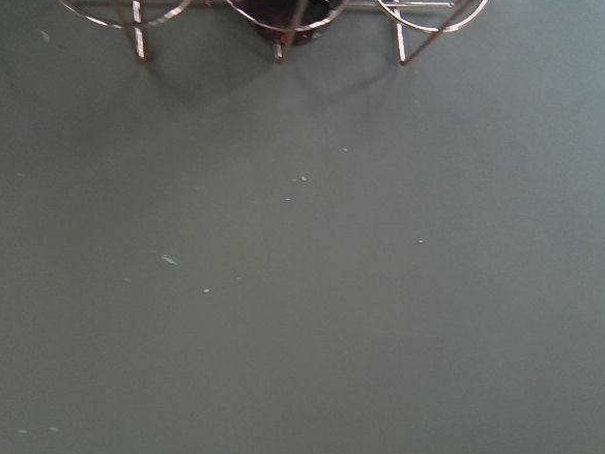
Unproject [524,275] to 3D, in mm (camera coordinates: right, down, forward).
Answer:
(167, 36, 359)

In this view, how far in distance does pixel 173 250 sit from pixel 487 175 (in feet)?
0.759

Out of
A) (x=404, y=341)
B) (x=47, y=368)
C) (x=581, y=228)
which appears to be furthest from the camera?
(x=581, y=228)

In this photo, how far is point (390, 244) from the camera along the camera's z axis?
34.1 cm

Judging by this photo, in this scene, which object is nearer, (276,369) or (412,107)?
(276,369)

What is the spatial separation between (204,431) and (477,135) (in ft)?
0.926

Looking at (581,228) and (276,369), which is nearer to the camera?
(276,369)

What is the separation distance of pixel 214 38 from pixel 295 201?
4.78 inches

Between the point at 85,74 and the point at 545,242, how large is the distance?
0.345m

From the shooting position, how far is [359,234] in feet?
1.108

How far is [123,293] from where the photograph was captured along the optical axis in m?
0.309

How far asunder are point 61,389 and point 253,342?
121 mm

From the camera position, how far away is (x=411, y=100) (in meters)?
0.347

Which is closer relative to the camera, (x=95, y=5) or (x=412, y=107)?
(x=95, y=5)

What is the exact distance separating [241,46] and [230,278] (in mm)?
156

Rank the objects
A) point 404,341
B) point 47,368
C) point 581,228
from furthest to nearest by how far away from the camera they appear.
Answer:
point 581,228
point 404,341
point 47,368

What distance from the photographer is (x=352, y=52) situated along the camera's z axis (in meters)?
0.340

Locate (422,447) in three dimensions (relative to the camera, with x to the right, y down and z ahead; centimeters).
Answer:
(8.5, 15.7, 34.2)

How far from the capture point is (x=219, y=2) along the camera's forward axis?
0.323 meters

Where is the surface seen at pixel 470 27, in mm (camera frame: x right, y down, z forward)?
(126, -149, 357)

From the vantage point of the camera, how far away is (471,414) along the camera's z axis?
0.350m

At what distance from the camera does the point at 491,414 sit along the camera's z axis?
0.352m

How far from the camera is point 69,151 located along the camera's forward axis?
1.003 ft
